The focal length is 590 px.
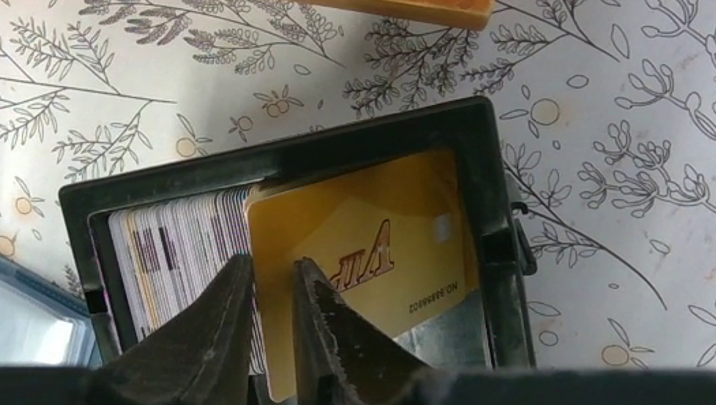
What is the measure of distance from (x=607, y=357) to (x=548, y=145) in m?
0.08

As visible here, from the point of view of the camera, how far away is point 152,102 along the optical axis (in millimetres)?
232

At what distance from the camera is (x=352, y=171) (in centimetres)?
14.8

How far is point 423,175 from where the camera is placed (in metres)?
0.15

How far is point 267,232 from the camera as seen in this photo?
0.14 m

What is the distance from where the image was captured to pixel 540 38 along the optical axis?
206mm

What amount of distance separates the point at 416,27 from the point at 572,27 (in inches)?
1.97

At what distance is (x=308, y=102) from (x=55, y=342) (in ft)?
0.54

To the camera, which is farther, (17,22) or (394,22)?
(17,22)

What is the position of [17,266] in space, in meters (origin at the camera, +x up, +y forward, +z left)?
(-0.030, 0.258, 0.161)

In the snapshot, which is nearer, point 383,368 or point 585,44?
point 383,368

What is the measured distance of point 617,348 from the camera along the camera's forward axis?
0.22 meters

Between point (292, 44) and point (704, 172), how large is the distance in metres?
0.14

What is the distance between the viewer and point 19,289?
0.823ft

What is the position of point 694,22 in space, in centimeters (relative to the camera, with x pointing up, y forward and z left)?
(5.6, 19.8, -10.4)

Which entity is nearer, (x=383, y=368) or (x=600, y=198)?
(x=383, y=368)

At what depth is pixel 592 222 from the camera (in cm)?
21.5

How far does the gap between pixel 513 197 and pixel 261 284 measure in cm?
10.9

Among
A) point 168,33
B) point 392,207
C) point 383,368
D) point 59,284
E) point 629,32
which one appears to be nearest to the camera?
point 383,368

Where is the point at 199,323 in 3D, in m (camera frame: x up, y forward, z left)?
(-0.020, 0.095, 0.026)

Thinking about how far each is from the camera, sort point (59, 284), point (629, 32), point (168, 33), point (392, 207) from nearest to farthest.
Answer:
point (392, 207) < point (629, 32) < point (168, 33) < point (59, 284)

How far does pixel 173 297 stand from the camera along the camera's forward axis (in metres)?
0.16

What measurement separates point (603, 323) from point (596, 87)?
8.2 centimetres
